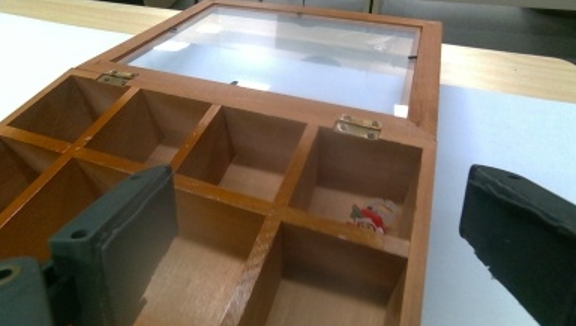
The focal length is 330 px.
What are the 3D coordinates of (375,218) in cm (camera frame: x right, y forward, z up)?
(4.7, 17.5, -3.0)

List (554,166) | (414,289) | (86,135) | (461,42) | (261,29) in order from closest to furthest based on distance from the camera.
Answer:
(414,289) → (86,135) → (554,166) → (261,29) → (461,42)

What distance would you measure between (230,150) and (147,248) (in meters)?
0.151

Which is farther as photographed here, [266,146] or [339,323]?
[266,146]

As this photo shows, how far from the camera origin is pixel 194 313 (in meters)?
0.171

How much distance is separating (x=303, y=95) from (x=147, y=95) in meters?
0.116

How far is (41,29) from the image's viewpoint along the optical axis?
0.386m

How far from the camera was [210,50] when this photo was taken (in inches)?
11.80

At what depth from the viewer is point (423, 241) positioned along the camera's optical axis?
0.449ft

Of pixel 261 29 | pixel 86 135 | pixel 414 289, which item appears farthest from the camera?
pixel 261 29

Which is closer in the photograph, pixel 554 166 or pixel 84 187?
pixel 84 187

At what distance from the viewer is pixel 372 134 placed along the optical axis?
180mm

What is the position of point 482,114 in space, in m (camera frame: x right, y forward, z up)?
(0.151, 0.251, 0.037)

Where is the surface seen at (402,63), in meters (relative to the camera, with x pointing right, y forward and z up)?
(0.092, 0.259, 0.079)

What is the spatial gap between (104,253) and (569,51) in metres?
1.947

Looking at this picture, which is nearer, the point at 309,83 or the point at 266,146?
the point at 266,146

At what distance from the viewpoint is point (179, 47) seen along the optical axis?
0.290 metres

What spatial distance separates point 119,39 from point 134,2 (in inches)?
41.04

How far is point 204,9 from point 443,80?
25.9cm

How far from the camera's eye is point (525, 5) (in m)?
1.187

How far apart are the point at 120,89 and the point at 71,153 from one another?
63 mm

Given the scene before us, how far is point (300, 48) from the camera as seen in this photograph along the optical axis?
30.0cm

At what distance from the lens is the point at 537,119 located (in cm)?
24.4
